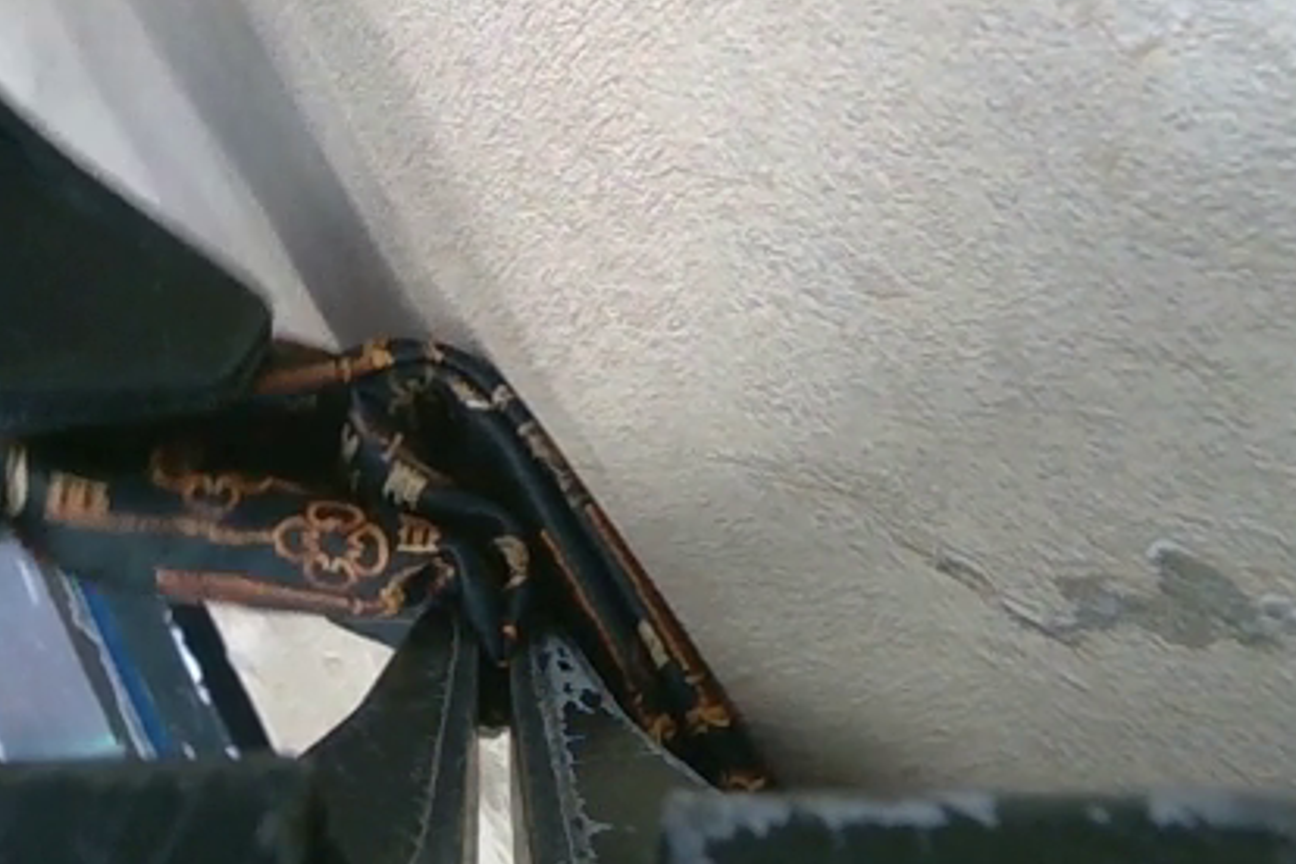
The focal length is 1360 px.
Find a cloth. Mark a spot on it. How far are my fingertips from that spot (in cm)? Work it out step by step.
Where the fingertips would meet: pixel (500, 623), depth ~ 14.6 cm
Cloth: pixel (364, 496), depth ~ 14.5 cm
Ahead = object depth - fingertip depth = 14.5 - 14.6 = -0.1 cm
Right of the fingertips ~ -1.4 cm
Down from the fingertips ~ -1.4 cm
Distance = sqrt(ahead**2 + right**2 + down**2) = sqrt((-0.1)**2 + (-1.4)**2 + (-1.4)**2) = 2.0 cm
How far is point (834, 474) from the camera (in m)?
0.11
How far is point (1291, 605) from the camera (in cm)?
7.7
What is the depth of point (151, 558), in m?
0.15
